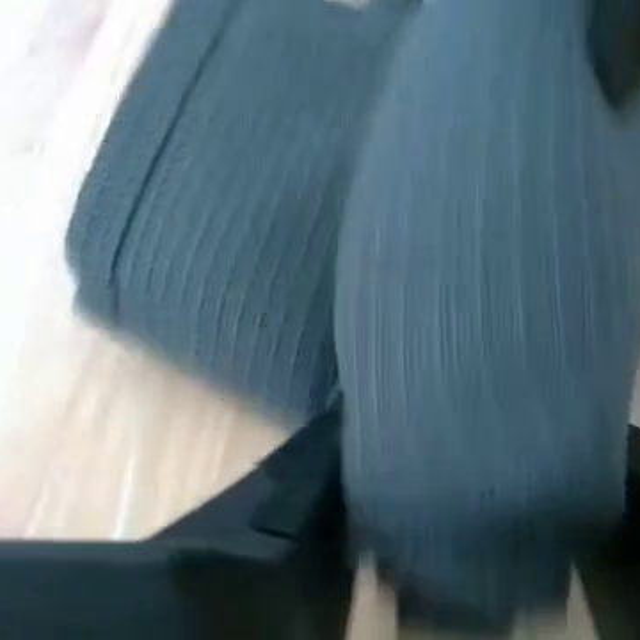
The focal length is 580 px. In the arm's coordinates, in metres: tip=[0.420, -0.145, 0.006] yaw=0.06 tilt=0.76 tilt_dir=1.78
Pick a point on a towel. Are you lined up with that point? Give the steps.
Towel: pixel (493, 304)
Going straight down, the gripper lands at: (452, 427)
Error right in the picture ≈ 0.007 m
Error up in the picture ≈ 0.007 m
Picture right, in the arm's axes = (cos(yaw), sin(yaw)) = (cos(0.06), sin(0.06)) = (0.998, 0.060)
Picture up, in the arm's axes = (-sin(yaw), cos(yaw)) = (-0.060, 0.998)
Move = error right × picture right + error up × picture up = 0.007 × (0.998, 0.060) + 0.007 × (-0.060, 0.998) = (0.007, 0.007) m
Goal = tip + move = (0.420, -0.145) + (0.007, 0.007) = (0.427, -0.138) m
Distance to move = √(0.007² + 0.007²) = 0.010 m
Lined up (within 0.02 m)? 0.010 < 0.02, so yes
